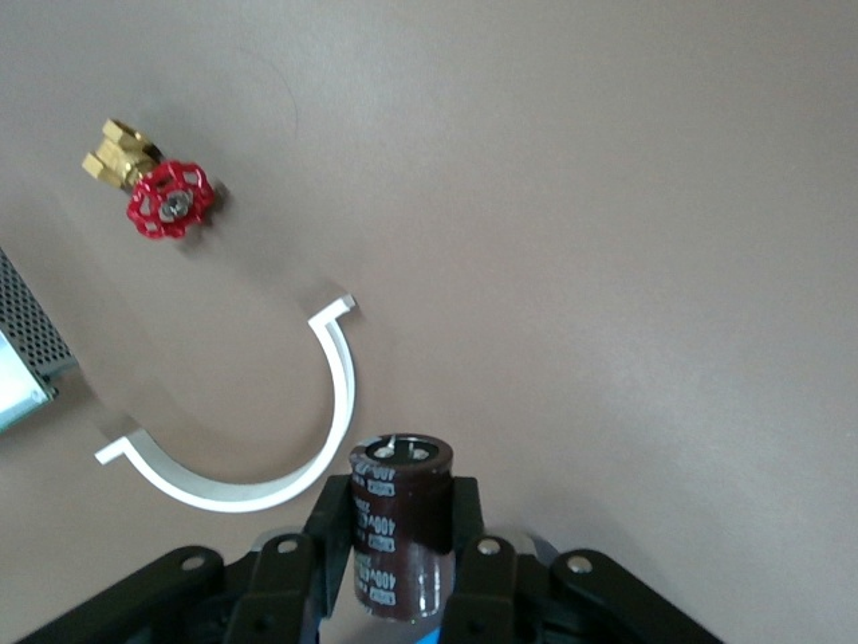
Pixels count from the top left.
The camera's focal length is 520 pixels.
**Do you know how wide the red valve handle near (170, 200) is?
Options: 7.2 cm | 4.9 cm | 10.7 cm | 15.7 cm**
4.9 cm

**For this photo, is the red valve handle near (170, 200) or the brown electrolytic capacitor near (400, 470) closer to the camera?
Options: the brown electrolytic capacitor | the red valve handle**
the brown electrolytic capacitor

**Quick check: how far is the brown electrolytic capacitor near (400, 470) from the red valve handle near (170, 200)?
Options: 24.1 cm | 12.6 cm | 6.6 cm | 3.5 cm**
24.1 cm

